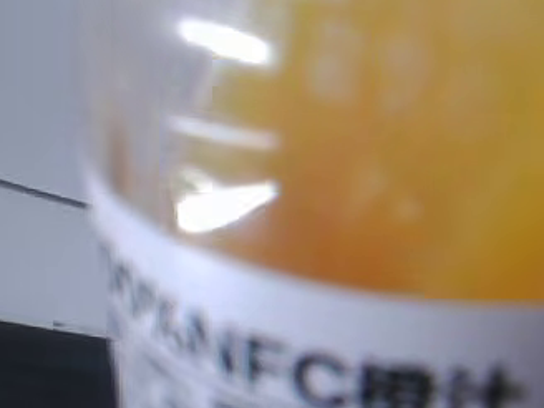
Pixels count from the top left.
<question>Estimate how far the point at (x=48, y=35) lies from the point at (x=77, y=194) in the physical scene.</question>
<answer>About 8.1 centimeters.</answer>
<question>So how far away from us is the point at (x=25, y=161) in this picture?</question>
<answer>I'd estimate 41.6 centimeters.</answer>
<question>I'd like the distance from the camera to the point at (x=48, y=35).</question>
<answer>Approximately 39.1 centimeters.</answer>
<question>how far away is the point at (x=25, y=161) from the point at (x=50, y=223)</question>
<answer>It comes to 3.5 centimeters.</answer>
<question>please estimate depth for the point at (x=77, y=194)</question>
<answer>The camera is 42.9 centimeters from the point at (x=77, y=194).</answer>
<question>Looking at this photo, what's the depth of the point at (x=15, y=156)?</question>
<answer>Its depth is about 41.4 centimeters.</answer>
